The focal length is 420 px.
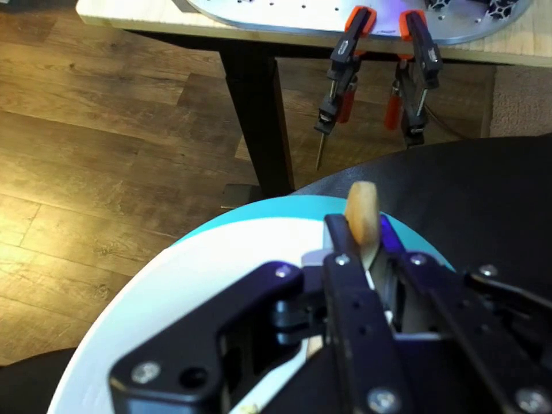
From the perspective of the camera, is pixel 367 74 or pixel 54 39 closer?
pixel 367 74

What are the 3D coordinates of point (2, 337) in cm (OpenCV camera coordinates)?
(-77.6, 37.0, 121.2)

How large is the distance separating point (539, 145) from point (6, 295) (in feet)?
4.55

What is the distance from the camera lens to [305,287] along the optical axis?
0.406ft

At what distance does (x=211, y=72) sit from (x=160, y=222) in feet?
1.91

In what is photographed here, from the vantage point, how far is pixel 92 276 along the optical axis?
126.0cm

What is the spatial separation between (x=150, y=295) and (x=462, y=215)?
0.34 meters

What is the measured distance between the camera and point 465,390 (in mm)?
81

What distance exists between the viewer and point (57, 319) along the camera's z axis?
48.00 inches

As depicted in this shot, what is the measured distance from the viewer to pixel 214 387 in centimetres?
8.1

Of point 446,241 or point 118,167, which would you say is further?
point 118,167

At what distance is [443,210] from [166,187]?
1036 millimetres

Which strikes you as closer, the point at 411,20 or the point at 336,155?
the point at 411,20

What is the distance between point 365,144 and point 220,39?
878 millimetres

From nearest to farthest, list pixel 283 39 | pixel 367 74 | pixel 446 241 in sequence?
1. pixel 446 241
2. pixel 283 39
3. pixel 367 74

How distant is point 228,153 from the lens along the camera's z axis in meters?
1.38

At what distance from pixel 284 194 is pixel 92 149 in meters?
0.74

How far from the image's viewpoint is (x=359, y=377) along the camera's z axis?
75 mm

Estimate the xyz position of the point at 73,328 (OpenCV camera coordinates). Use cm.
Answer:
(-57.2, 34.3, 120.4)

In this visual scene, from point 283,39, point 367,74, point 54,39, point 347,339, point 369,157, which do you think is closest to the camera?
point 347,339

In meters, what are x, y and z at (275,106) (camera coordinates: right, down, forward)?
(0.000, -0.176, 0.740)

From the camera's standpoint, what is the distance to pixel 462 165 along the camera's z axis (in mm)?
481

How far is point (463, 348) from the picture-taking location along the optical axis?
84mm
